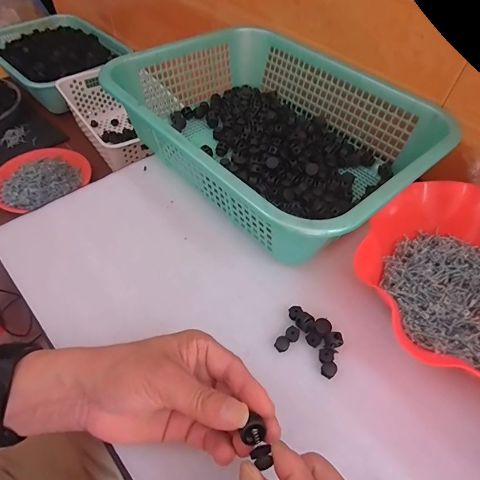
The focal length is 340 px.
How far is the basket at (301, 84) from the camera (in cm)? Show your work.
Opposite edges: (147, 49), (356, 229)
Real span: about 36.6 cm
Apparent span = sqrt((356 - 147)^2 + (229 - 49)^2) = 276 px
Distance from the camera = focal length * real span / apparent span = 340 * 36.6 / 276 = 45.1 cm
